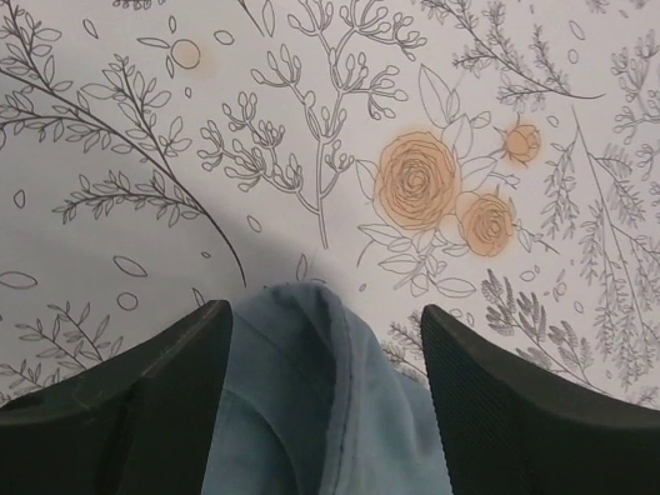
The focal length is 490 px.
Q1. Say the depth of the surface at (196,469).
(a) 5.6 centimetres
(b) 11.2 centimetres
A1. (b)

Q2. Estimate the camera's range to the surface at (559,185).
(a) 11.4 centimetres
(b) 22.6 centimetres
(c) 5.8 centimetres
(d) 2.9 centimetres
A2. (b)

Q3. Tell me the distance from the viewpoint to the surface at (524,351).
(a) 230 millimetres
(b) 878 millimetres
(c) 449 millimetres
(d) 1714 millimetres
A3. (a)

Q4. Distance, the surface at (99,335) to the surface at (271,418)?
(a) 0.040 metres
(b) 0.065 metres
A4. (b)

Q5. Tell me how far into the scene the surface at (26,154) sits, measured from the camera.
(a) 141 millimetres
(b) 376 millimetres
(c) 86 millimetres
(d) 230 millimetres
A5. (a)

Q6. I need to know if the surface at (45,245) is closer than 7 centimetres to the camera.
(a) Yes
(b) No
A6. (b)

